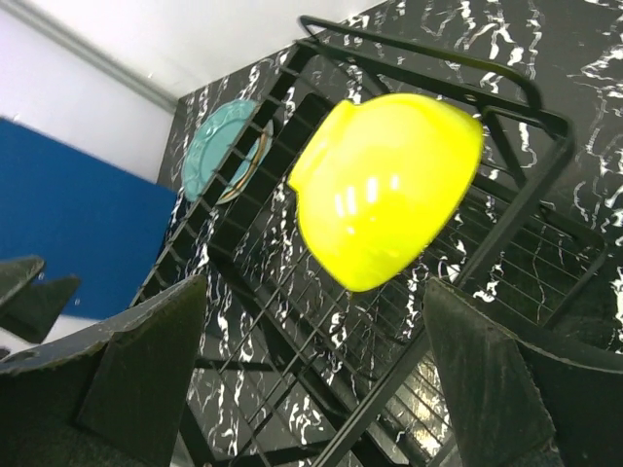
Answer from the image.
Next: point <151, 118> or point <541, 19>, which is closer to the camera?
Point <541, 19> sits closer.
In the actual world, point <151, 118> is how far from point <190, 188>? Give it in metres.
It comes to 0.320 m.
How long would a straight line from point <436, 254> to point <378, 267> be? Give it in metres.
They're about 0.279 m apart.
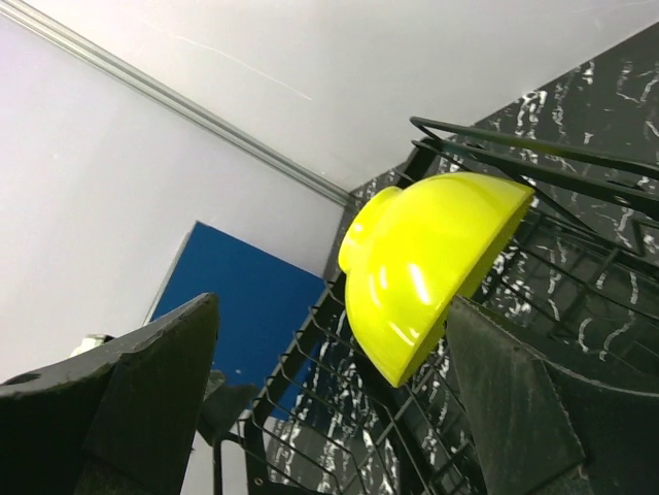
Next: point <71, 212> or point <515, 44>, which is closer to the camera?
Point <515, 44> sits closer.
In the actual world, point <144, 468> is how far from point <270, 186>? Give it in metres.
It comes to 0.874 m.
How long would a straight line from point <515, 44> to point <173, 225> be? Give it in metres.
They're about 0.672 m apart.
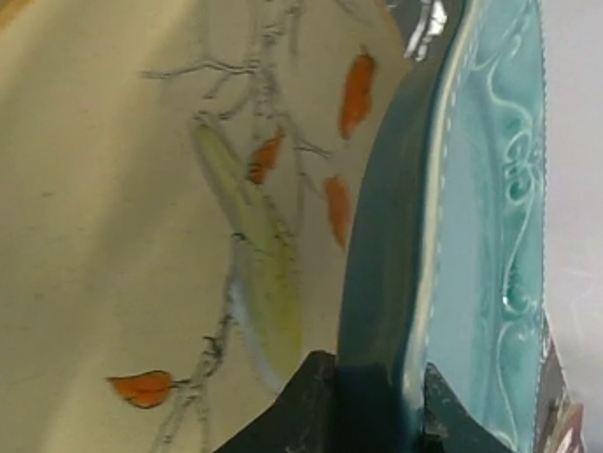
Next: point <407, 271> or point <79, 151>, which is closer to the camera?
Point <407, 271> sits closer.
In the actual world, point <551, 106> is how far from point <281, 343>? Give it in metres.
It comes to 0.269 m.
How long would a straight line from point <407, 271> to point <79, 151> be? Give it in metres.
They're about 0.071 m apart.
